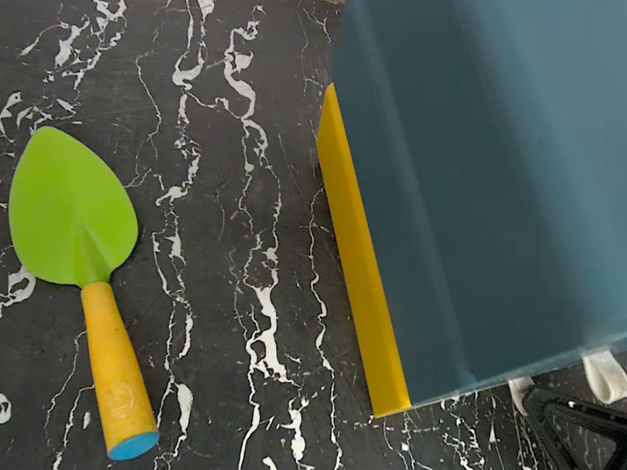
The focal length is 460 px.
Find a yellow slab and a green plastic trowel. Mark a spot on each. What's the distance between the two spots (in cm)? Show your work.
Yellow slab: at (386, 381), depth ≈ 26.2 cm
Green plastic trowel: at (69, 206), depth ≈ 30.4 cm
Offset across the image ≈ 22.8 cm
Depth offset = 30.4 - 26.2 = 4.2 cm
Straight-line distance = sqrt(offset across the image^2 + depth offset^2) = sqrt(22.8^2 + 4.2^2) = 23.2 cm
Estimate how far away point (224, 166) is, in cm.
34.9
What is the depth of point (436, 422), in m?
0.318
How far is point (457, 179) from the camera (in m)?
0.166
